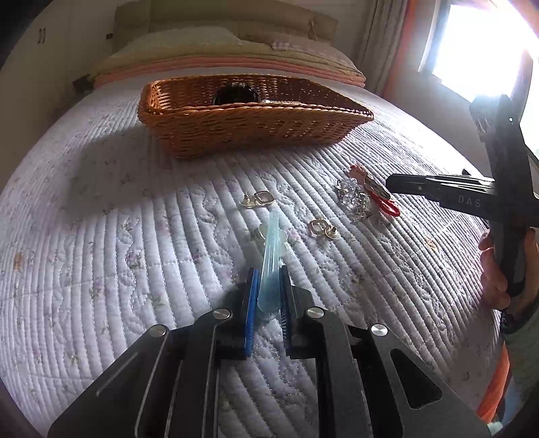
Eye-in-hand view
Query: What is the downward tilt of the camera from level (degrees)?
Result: 46
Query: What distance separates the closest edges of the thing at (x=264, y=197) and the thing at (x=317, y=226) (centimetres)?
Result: 3.4
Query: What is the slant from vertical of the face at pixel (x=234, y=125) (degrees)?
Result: 34
